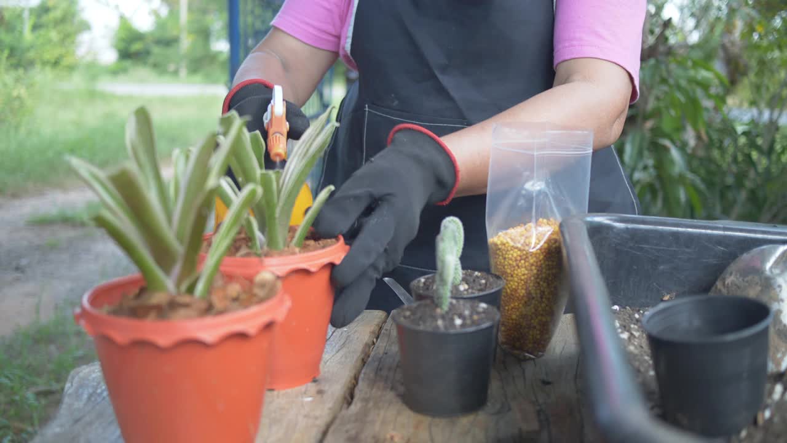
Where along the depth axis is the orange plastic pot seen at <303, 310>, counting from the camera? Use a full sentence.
Measured from the camera, the orange plastic pot seen at <303, 310> is 85.0 cm away.
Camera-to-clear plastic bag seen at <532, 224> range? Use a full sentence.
The z-distance from the camera to the clear plastic bag seen at <532, 224> is 95.3 cm.
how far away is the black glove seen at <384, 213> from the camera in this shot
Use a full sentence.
The black glove seen at <384, 213> is at a depth of 91.4 cm.
